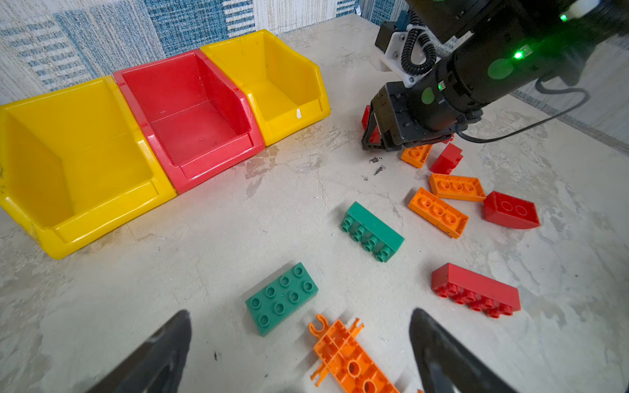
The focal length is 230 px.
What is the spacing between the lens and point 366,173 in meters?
0.334

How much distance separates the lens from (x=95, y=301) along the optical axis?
0.701ft

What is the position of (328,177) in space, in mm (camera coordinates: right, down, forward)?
(18, -26, 323)

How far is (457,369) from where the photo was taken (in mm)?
74

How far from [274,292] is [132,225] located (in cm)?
18.9

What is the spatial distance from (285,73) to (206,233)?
0.896 feet

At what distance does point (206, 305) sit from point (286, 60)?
1.119 ft

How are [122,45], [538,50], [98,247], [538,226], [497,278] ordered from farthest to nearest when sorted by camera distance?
[122,45], [538,226], [497,278], [98,247], [538,50]

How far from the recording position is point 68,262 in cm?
22.8

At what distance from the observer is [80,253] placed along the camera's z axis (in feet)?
0.768

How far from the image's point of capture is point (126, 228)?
0.834 feet

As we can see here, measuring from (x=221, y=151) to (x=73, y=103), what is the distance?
0.196 m

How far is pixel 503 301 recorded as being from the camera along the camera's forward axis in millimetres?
226

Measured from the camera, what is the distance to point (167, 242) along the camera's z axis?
25.1 cm

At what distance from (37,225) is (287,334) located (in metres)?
0.248

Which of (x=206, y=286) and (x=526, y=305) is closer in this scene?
(x=206, y=286)

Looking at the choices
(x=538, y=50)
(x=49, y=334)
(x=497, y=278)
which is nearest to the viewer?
(x=538, y=50)

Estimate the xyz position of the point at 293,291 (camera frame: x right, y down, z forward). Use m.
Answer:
(-0.021, 0.083, 0.217)

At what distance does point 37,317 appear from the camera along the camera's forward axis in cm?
20.1

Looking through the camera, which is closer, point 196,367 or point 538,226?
point 196,367

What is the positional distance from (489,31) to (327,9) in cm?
56.6

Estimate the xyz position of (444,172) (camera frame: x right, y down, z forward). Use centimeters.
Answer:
(18.1, -3.2, 33.4)

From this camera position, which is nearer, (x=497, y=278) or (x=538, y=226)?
(x=497, y=278)
